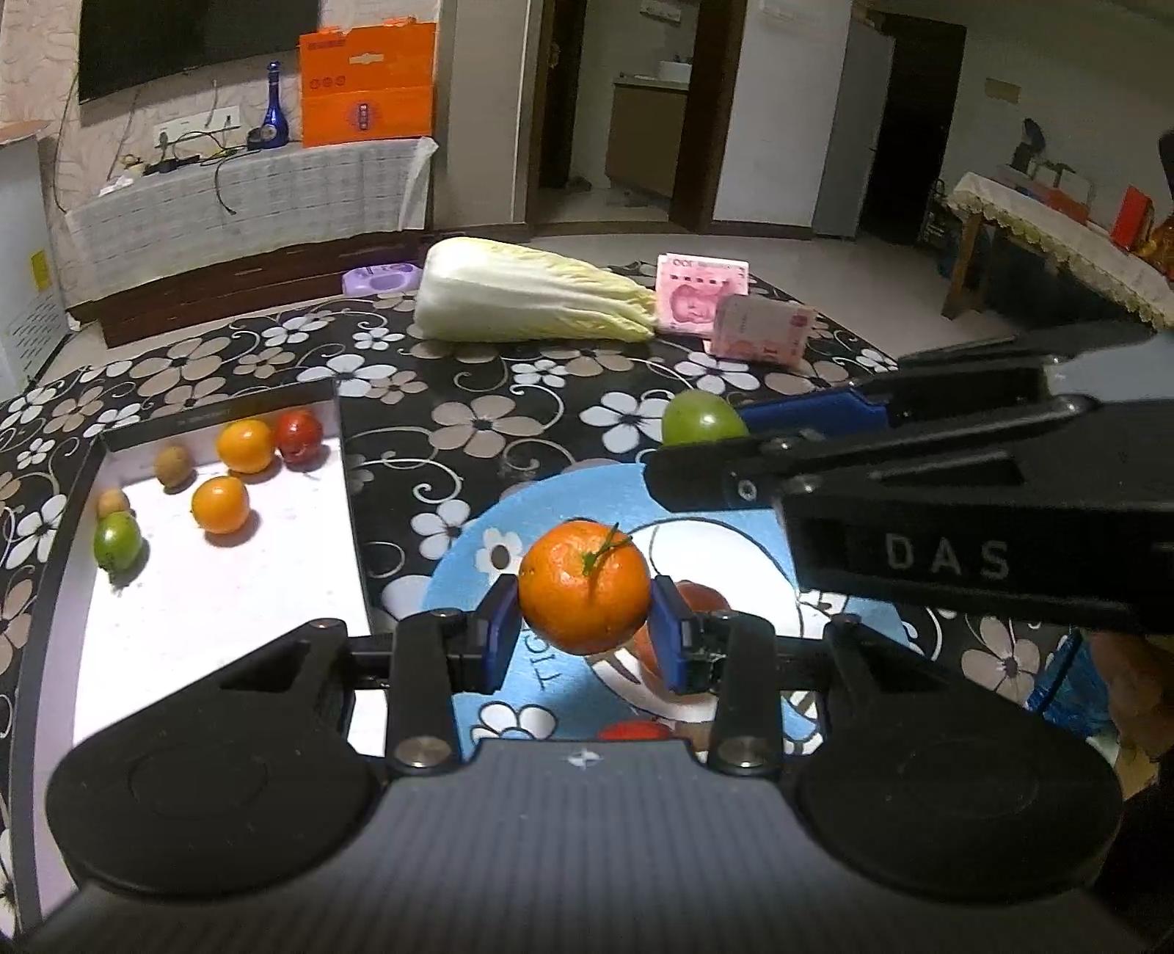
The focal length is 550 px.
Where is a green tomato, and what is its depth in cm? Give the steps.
Location: (695, 415)
Edges: (663, 419), (736, 412)
Span in the image = sqrt((736 - 663)^2 + (419 - 412)^2) = 73 px
Physical span: about 2.2 cm
Depth = focal length * physical span / span in the image = 550 * 2.2 / 73 = 16.6 cm
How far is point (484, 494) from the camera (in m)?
0.306
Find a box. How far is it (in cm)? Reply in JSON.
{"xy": [368, 78], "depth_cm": 122.6}
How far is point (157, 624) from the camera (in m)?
0.200
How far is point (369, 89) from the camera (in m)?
1.256
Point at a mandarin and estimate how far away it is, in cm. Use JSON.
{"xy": [585, 591], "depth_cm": 14.0}
